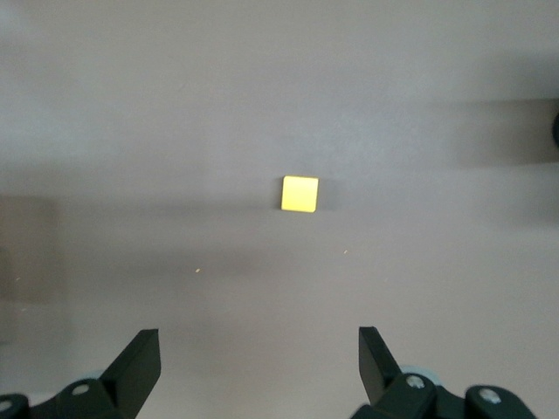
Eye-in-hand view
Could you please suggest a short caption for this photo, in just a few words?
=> Gripper over a yellow block
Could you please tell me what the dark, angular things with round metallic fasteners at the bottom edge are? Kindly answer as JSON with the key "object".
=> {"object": "gripper fingers"}
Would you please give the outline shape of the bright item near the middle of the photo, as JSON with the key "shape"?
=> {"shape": "square"}
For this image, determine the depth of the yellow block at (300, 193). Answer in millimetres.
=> Around 500 mm.
